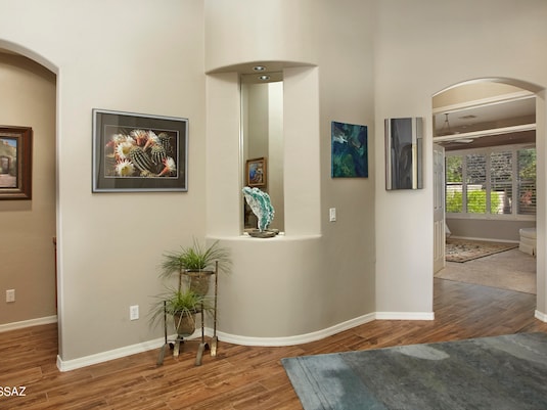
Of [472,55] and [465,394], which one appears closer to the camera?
[465,394]

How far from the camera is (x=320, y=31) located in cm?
347

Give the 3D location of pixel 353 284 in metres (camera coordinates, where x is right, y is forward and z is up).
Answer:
(0.79, 3.78, -0.79)

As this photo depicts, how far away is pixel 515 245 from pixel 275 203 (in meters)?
7.87

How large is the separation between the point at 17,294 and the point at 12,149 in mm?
1446

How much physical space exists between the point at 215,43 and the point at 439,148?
4261 mm

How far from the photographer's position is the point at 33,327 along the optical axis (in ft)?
12.5

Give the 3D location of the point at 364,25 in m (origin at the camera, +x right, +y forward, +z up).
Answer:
(0.92, 3.84, 1.82)

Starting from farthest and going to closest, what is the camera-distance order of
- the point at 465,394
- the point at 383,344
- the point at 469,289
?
the point at 469,289 > the point at 383,344 > the point at 465,394

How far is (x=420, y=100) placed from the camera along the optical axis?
3.92m

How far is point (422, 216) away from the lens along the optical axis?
3.90 metres

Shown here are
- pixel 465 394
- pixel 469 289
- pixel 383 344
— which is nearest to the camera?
pixel 465 394

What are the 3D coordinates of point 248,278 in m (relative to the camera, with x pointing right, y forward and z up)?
(-0.22, 3.35, -0.65)

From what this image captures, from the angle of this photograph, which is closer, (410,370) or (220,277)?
(410,370)

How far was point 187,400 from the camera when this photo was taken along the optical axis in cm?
242

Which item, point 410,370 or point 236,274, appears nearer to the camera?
point 410,370

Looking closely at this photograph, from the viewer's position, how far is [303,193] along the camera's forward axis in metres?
3.52

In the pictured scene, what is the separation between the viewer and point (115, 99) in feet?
10.0

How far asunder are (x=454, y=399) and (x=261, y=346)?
1532 mm

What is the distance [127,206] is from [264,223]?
1.19 m

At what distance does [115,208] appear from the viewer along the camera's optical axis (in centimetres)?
308

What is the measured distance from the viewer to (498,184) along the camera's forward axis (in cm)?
969

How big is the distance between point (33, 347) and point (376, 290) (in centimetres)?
330
